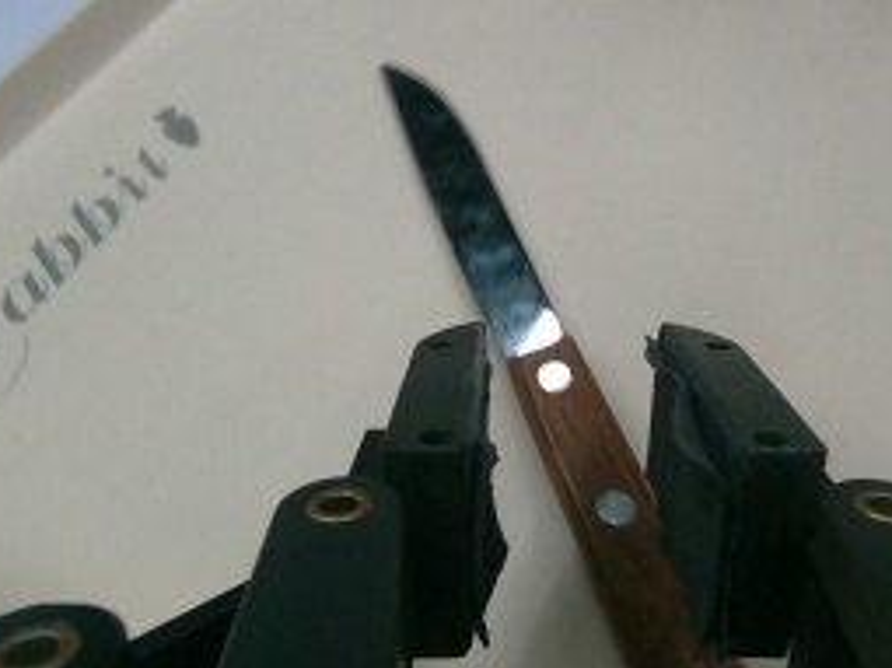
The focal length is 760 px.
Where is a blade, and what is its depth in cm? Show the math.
Pixel: (473, 215)
Edge pixels: (442, 219), (495, 193)
Span in the image = √((495 − 442)² + (219 − 193)²) = 59 px
Real span ≈ 1.4 cm
Depth = focal length × real span / span in the image = 760 × 1.4 / 59 = 18.0 cm
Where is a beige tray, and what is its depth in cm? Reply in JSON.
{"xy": [862, 183], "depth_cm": 16.4}
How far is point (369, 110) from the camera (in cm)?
19.6
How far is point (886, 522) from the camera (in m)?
0.07
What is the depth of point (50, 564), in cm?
13.9
